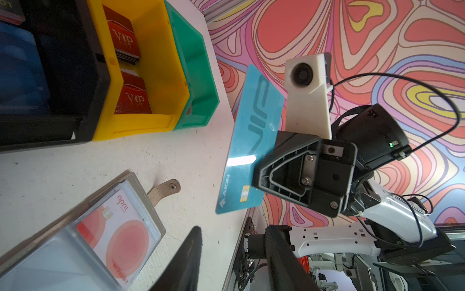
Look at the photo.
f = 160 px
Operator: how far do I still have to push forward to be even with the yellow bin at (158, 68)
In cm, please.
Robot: 21.6 cm
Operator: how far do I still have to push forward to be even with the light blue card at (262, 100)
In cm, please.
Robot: 5.2 cm
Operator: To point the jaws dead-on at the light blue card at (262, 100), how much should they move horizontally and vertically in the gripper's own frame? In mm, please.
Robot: 21 mm right; 62 mm up
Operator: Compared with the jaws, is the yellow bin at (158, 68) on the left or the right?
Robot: left
